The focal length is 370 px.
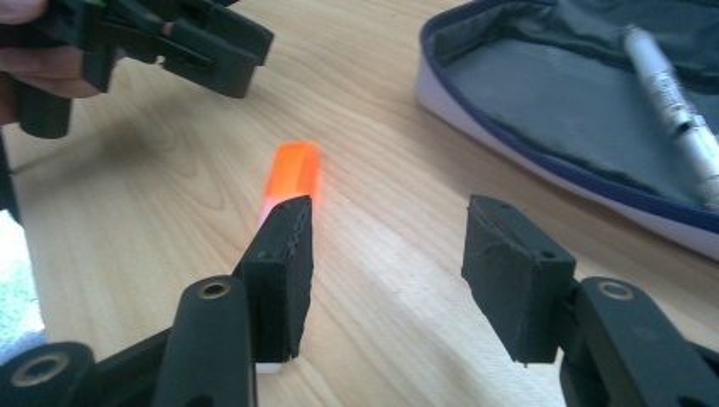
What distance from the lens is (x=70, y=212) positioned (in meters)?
0.22

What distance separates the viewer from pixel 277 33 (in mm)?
329

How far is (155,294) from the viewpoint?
0.576 ft

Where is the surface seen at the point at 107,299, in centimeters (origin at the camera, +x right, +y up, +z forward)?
(-12.2, -4.6, 17.8)

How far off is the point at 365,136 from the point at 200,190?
102mm

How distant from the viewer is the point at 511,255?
77mm

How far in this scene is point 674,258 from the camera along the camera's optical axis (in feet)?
0.47

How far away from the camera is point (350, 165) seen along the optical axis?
20.8cm

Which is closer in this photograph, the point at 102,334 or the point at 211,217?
the point at 102,334

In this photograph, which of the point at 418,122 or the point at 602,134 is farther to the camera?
the point at 418,122

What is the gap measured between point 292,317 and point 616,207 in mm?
135

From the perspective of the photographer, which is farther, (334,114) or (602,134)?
(334,114)

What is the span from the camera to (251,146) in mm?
233

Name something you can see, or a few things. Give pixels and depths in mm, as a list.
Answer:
- marker [292,178]: 188 mm

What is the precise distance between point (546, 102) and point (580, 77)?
0.03 metres

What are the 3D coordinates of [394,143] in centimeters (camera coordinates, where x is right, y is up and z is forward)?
(2.1, 3.5, 21.3)

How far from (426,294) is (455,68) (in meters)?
0.14

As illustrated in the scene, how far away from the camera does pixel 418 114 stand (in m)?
0.23
